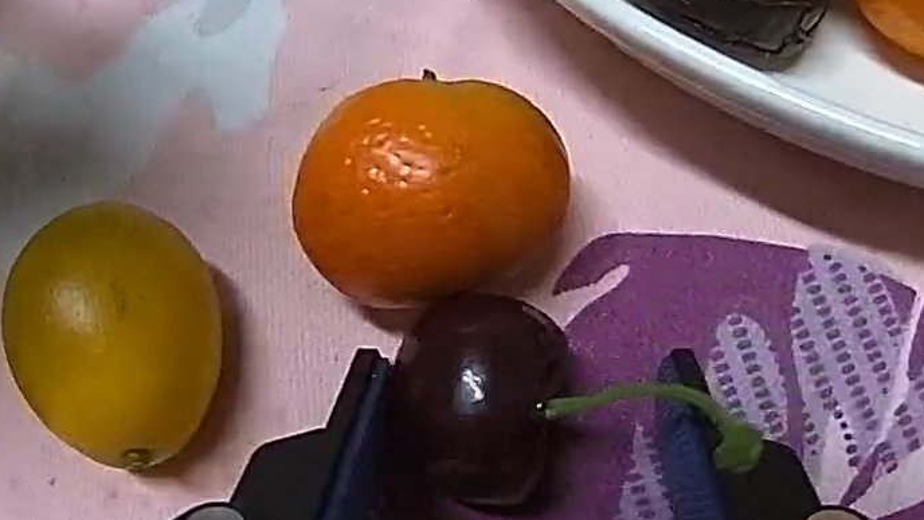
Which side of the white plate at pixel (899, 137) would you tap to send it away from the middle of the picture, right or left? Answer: left
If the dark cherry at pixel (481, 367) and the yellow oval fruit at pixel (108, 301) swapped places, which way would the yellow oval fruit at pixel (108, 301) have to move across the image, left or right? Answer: right
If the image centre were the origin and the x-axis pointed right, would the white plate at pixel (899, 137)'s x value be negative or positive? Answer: positive
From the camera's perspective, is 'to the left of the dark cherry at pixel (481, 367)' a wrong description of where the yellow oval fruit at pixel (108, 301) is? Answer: no
